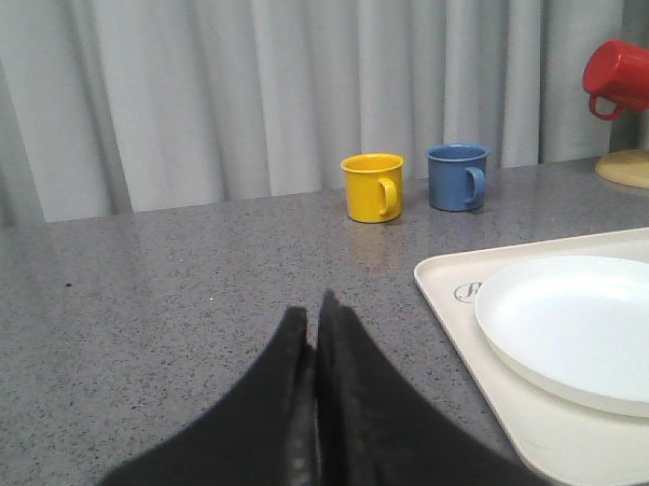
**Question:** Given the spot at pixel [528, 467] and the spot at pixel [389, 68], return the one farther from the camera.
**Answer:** the spot at pixel [389, 68]

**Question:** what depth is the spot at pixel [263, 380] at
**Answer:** 3.2 in

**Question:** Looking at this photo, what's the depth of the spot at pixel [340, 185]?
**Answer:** 31.0 in

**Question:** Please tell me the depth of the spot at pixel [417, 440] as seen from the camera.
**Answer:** 2.6 in

